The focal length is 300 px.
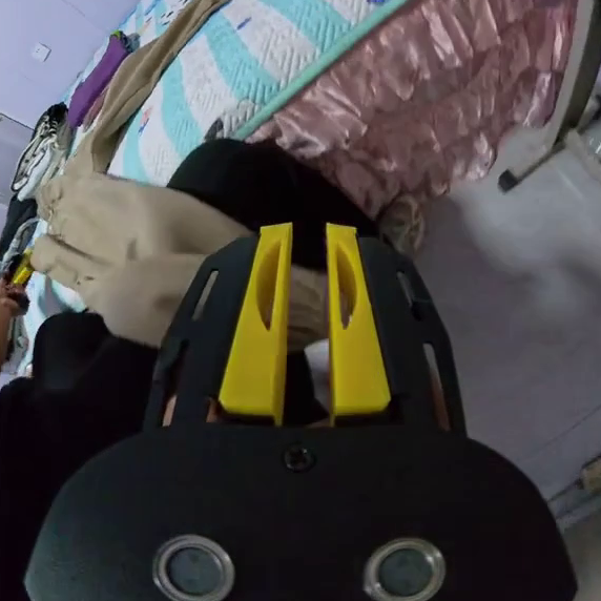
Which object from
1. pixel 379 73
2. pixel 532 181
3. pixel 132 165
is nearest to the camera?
pixel 379 73

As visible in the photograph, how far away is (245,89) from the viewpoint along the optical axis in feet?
1.159

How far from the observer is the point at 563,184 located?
1.796 feet

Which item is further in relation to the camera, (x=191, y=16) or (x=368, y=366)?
(x=191, y=16)

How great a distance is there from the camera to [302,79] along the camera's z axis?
0.338m

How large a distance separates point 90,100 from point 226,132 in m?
0.738

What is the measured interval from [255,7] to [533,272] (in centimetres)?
86.1

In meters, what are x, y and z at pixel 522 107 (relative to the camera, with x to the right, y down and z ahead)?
(0.591, -0.462, 0.528)

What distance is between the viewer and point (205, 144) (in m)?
0.341

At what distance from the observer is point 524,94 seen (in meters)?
0.485

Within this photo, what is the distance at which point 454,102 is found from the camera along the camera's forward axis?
0.458 m

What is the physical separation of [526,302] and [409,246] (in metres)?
0.332

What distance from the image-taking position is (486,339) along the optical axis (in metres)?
0.653

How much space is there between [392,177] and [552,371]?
0.610 metres

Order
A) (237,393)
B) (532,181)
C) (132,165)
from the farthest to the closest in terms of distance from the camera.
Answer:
(532,181), (132,165), (237,393)

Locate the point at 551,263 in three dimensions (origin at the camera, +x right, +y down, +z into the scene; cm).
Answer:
(61.2, -5.6, 57.4)

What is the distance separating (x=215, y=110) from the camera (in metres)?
0.376

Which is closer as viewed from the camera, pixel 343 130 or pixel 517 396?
pixel 343 130

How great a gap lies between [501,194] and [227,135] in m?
0.694

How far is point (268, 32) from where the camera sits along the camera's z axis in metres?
0.330

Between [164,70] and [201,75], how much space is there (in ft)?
0.690

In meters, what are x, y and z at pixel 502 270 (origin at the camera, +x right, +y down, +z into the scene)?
(0.501, -0.051, 0.639)
